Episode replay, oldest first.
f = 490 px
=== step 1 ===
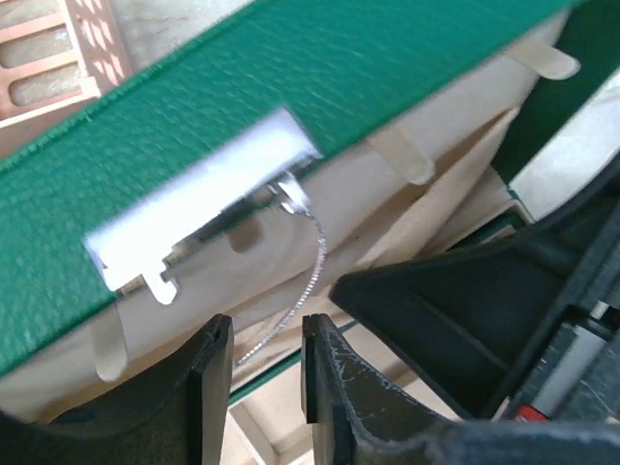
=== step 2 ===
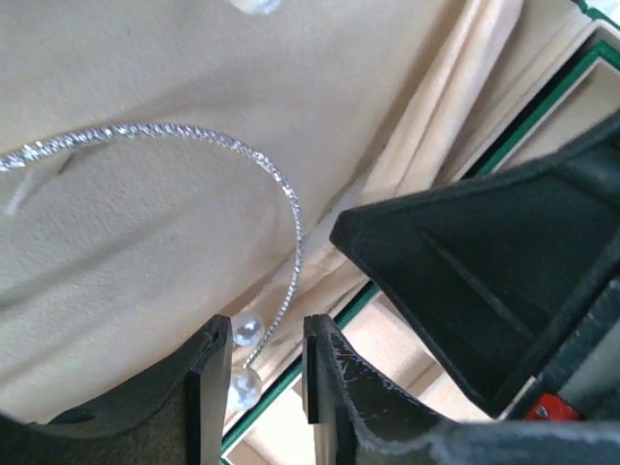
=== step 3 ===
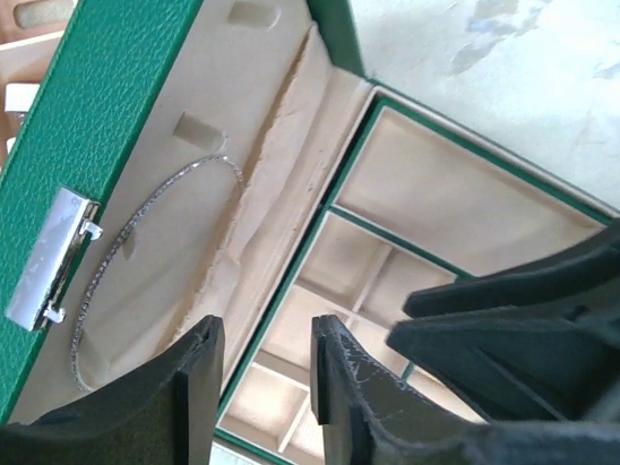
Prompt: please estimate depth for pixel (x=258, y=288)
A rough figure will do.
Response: 0.27 m.

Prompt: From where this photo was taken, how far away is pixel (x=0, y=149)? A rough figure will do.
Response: 0.27 m.

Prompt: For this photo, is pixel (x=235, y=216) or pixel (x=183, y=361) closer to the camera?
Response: Pixel (x=183, y=361).

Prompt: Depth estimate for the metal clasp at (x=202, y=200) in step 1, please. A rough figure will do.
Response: 0.06 m.

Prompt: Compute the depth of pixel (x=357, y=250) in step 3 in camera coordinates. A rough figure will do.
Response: 0.28 m.

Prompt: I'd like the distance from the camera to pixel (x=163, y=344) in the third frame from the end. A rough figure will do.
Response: 0.17 m.

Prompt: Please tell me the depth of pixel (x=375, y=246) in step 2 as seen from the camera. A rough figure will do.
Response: 0.16 m.

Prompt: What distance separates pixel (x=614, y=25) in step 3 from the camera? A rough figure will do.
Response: 0.33 m.

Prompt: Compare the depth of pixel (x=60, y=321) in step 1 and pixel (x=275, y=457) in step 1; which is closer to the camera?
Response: Pixel (x=60, y=321) in step 1.

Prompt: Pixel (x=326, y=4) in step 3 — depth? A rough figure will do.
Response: 0.20 m.

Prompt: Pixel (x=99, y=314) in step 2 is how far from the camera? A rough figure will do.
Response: 0.14 m.

